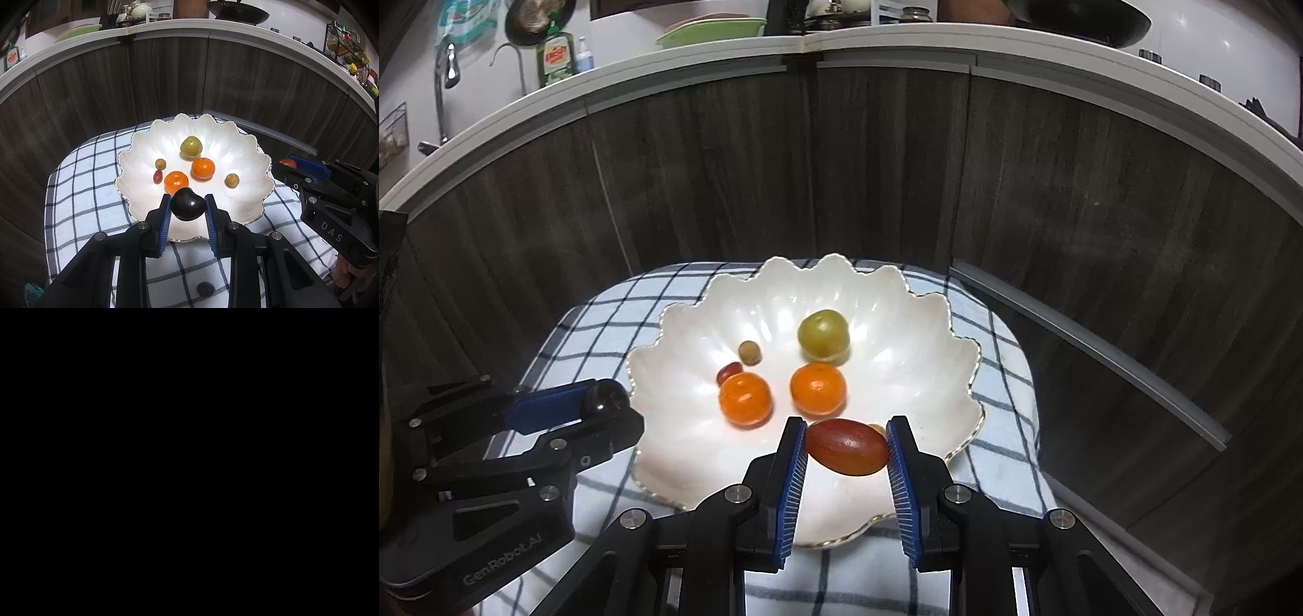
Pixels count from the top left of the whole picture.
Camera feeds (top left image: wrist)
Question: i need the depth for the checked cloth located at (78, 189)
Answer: Maybe 0.257 meters.

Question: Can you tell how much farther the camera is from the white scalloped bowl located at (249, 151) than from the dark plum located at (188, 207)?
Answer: I'd say 0.189 meters.

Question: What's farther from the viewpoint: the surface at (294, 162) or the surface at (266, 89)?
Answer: I'd go with the surface at (266, 89).

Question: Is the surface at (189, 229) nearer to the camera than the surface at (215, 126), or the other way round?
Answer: I'd say the surface at (189, 229).

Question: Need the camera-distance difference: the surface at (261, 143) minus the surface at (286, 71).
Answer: The gap is 0.249 meters.

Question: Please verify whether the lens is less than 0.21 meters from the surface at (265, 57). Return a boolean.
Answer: false

